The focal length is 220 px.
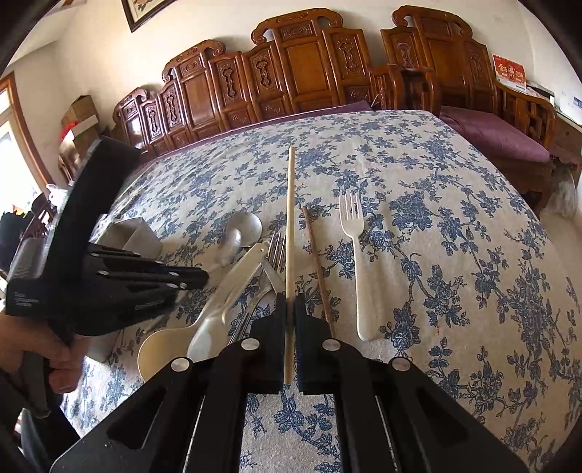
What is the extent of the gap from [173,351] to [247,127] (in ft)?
4.050

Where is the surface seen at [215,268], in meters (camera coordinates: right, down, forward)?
(-0.081, 0.025, 0.235)

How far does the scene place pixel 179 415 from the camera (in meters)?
0.046

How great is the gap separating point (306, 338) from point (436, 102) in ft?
2.549

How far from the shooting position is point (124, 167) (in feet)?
0.293

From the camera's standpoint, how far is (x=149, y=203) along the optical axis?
429 mm

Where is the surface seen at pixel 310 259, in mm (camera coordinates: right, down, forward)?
(20, 13, 210)

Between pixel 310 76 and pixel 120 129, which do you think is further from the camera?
pixel 120 129

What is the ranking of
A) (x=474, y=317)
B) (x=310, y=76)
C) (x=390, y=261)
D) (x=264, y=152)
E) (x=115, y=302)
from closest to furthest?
(x=115, y=302), (x=474, y=317), (x=390, y=261), (x=264, y=152), (x=310, y=76)

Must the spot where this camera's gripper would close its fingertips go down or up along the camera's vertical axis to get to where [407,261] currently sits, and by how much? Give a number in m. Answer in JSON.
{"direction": "up", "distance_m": 0.022}

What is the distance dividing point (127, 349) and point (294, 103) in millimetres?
1280

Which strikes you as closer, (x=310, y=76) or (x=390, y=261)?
(x=390, y=261)

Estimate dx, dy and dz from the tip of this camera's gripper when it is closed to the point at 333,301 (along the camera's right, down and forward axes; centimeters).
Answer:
(3.4, 0.8, 4.5)

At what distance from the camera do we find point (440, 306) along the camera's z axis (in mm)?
142

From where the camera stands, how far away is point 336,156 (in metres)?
0.346

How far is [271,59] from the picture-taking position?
932 millimetres

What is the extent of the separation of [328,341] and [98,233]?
665 mm

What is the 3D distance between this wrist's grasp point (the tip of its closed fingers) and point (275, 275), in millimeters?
76

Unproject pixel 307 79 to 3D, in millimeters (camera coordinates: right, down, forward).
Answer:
(96, -902, 968)

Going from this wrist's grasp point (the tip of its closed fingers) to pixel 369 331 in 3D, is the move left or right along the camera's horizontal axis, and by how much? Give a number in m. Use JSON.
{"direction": "right", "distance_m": 0.056}

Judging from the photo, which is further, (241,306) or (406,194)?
(406,194)

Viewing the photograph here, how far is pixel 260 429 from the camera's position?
4.51 inches

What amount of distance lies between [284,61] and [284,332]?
1.346 meters

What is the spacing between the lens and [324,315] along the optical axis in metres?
0.168

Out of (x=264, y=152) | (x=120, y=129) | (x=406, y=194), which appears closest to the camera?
(x=406, y=194)

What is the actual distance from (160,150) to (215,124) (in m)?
0.551

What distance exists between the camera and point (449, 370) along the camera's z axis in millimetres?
107
